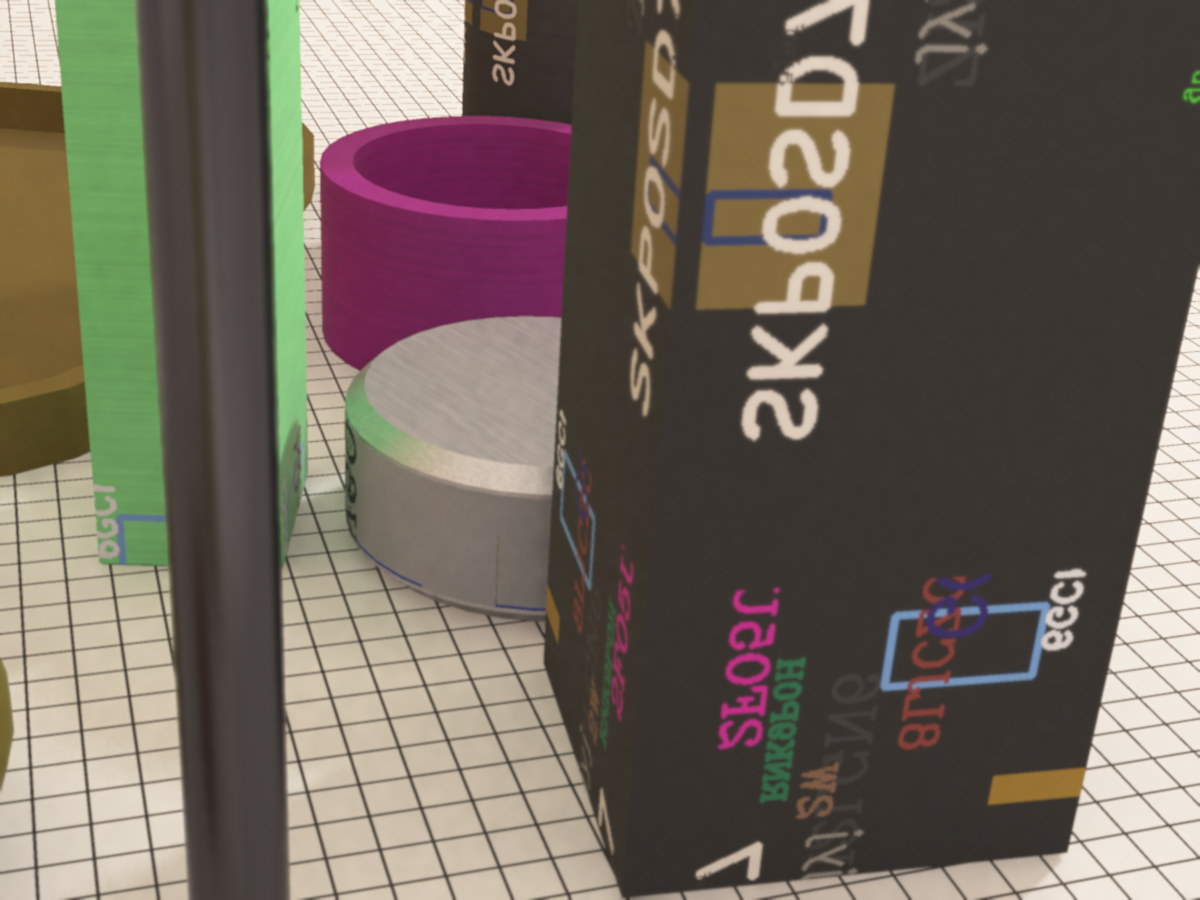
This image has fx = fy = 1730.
Which of the spot at pixel 210,660 and the spot at pixel 785,384 is the camera farther from? Return JSON.
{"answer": "spot at pixel 785,384"}
Checking: how far is the spot at pixel 54,450 from my camera right now, in m? Return JSON.
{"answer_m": 0.395}
Is the spot at pixel 815,589 at less than 0.2 m from the camera? Return JSON.
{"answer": false}
Is the camera more than 0.6 m away from the spot at pixel 477,719? Return JSON.
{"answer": false}
Estimate how far from the lens the spot at pixel 198,463 is. In m, please. Return JSON.
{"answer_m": 0.173}
Please report the distance between the lens and the spot at pixel 198,608. In m, please. Return JSON.
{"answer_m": 0.180}
What is the direct line distance between the spot at pixel 210,660 and the spot at pixel 477,719, in m? Return JSON.
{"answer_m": 0.138}
